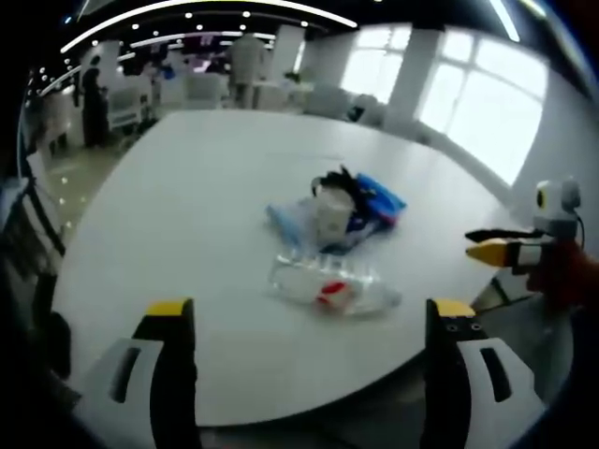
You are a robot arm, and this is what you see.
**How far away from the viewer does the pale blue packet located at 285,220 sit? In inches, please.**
12.7in.

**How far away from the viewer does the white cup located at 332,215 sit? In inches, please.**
10.8in.

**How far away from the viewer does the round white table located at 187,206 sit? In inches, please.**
12.4in.

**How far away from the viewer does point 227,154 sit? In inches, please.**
19.3in.

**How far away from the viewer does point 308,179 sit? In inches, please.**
18.8in.

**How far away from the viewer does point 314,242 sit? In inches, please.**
12.1in.

